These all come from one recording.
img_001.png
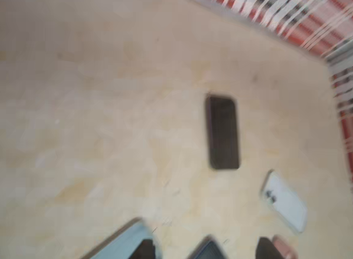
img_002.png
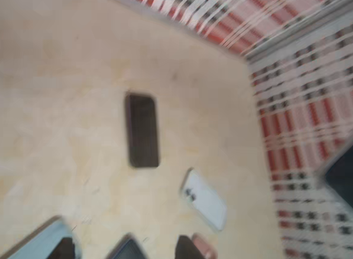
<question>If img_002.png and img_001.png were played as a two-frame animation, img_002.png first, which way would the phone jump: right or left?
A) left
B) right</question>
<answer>B</answer>
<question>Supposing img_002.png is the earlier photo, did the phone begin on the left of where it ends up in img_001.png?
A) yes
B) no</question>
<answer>A</answer>
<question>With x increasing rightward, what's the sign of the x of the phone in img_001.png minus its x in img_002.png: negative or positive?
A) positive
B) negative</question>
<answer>A</answer>
